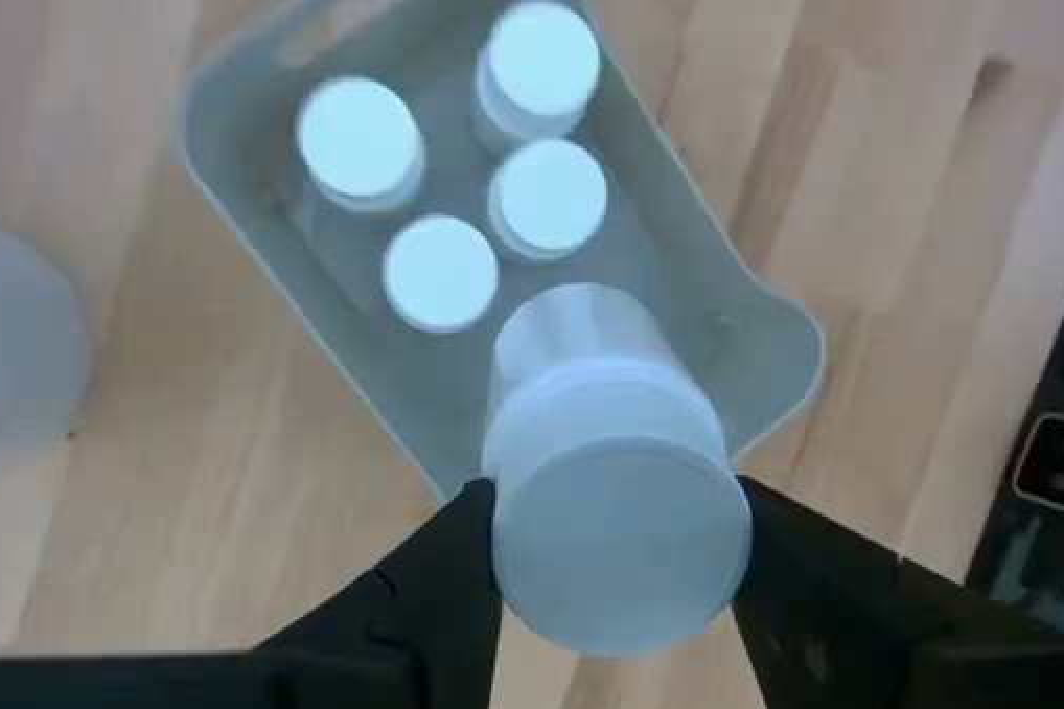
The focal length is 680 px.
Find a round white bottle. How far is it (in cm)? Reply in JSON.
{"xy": [540, 67], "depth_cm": 22.6}
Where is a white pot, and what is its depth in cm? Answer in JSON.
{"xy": [1, 300], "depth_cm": 21.6}
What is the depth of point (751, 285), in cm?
26.6
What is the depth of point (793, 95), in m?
0.32
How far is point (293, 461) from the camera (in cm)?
29.9
